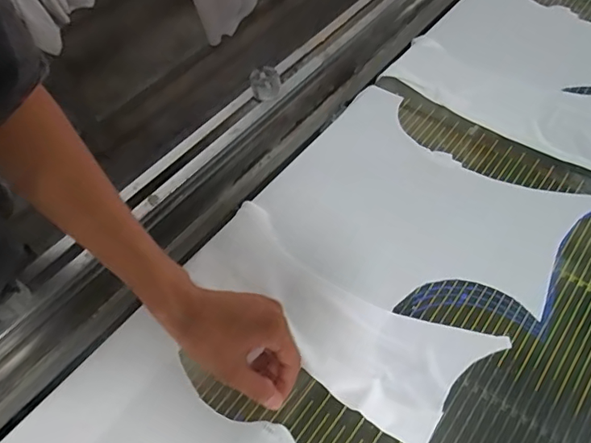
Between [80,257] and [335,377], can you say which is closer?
[335,377]

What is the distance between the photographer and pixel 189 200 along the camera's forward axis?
616mm

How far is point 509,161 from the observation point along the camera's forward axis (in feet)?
2.05

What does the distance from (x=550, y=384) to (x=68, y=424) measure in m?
0.46

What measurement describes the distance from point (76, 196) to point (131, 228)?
0.152ft

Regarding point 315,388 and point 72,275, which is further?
point 72,275

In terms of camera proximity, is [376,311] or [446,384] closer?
[446,384]

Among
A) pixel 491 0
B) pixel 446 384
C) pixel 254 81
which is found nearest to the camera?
pixel 446 384

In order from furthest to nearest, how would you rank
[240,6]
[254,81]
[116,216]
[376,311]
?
[240,6], [254,81], [376,311], [116,216]

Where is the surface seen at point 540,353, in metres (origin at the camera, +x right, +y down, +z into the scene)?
(0.250, 0.135, 0.477)

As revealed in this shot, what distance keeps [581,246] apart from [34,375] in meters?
0.62

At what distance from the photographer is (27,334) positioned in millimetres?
533

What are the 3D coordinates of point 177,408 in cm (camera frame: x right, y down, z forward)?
(-11.1, 17.9, 48.1)

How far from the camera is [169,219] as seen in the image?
0.61 m

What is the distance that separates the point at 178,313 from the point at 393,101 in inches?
17.54

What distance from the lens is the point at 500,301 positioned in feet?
1.68

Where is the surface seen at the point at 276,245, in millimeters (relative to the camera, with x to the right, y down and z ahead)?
(-21, 28, 580)

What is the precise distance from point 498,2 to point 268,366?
787 mm

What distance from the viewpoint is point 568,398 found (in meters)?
0.45

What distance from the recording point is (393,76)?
2.357 feet

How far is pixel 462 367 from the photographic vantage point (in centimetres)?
47.1

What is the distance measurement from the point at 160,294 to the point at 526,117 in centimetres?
53.2

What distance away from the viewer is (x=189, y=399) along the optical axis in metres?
0.48
